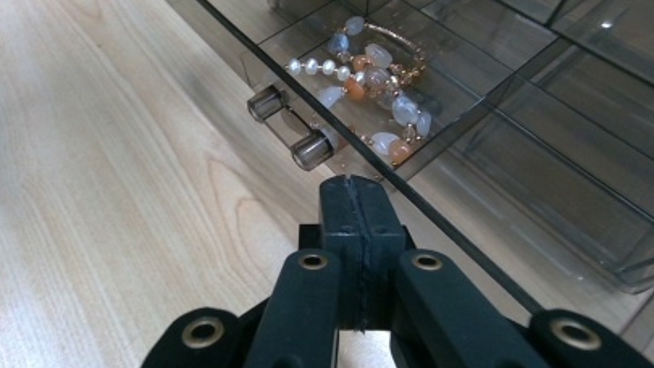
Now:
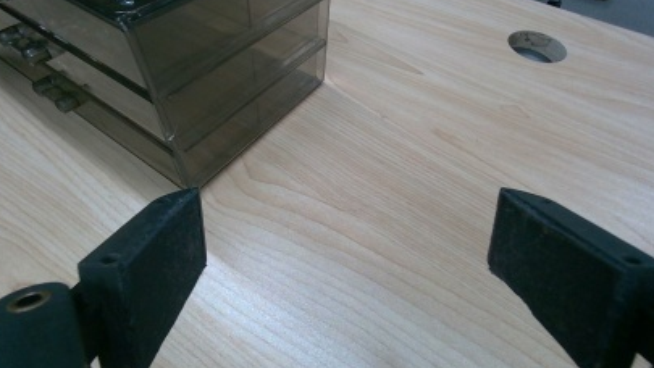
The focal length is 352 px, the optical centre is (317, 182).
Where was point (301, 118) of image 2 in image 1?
out of view
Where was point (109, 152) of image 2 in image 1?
[463, 187]
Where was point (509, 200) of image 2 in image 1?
on the gripper
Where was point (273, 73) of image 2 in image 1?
out of view
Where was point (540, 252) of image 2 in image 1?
on the gripper
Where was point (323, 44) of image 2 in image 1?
out of view
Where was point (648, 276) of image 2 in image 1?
on the gripper
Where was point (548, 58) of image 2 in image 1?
out of view
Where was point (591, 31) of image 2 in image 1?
out of view
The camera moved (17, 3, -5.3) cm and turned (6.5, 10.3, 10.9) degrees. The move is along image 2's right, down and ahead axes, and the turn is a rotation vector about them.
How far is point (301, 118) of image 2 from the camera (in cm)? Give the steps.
In image 1: out of view, so can't triangulate
Depth ≈ 24.5 cm
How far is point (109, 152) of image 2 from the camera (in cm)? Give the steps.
In image 1: (463, 187)
Lens distortion: small
Without the rotation = (463, 187) rotated by (-6.5, -10.3, -10.9) degrees = (396, 205)
Parallax in x = 396 - 109 = 287 px
Pixels from centre = 396 - 317 = 79 px
Depth = (focal length × move right - pixels from centre × move ahead) / parallax = (352 × 17 - 79 × (-5.3)) / 287 = (5984 - (-418.7)) / 287 = 6402.7 / 287 = 22.3 cm
